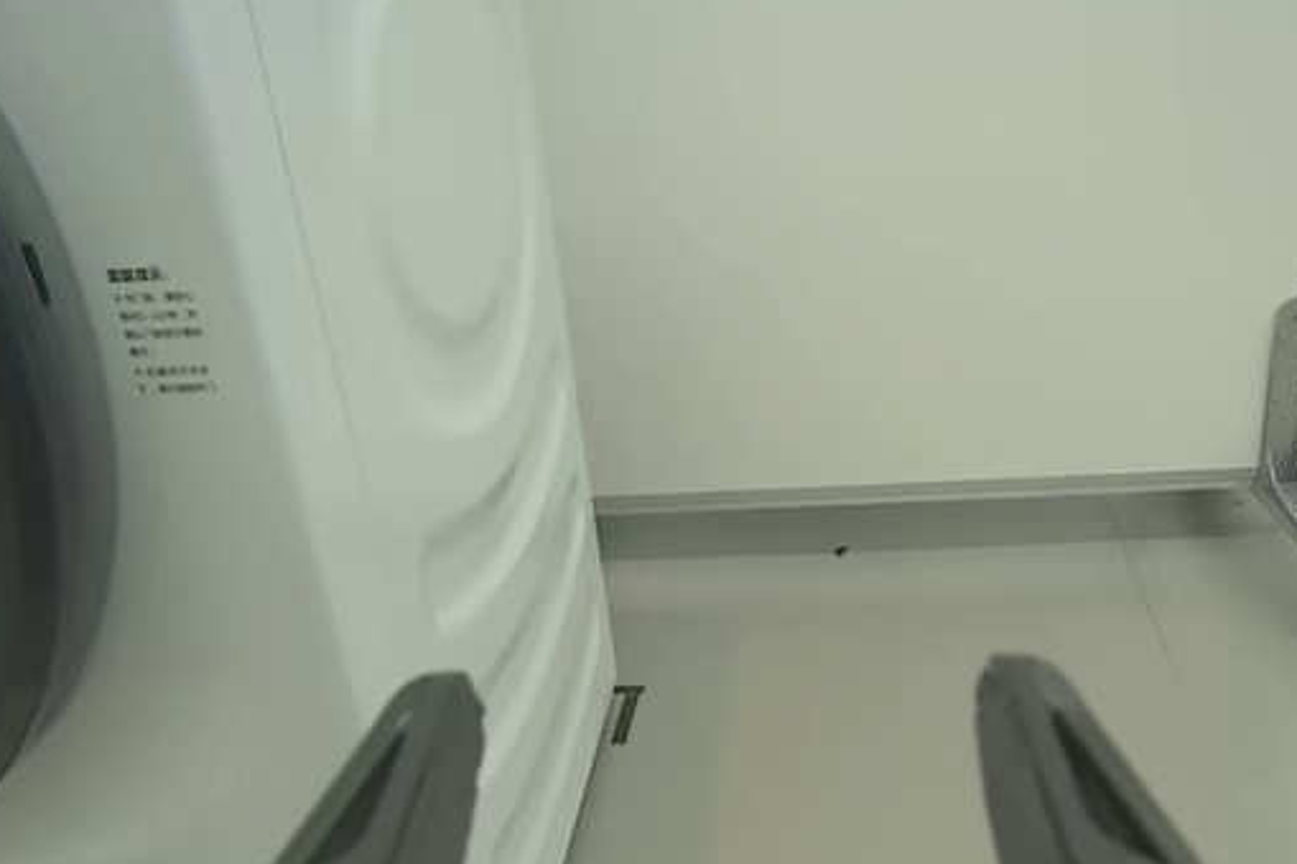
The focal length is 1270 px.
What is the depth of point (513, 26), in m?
0.70
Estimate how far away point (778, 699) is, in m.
0.99
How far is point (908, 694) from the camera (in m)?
0.99
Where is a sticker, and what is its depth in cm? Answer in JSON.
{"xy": [156, 309], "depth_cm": 42.6}
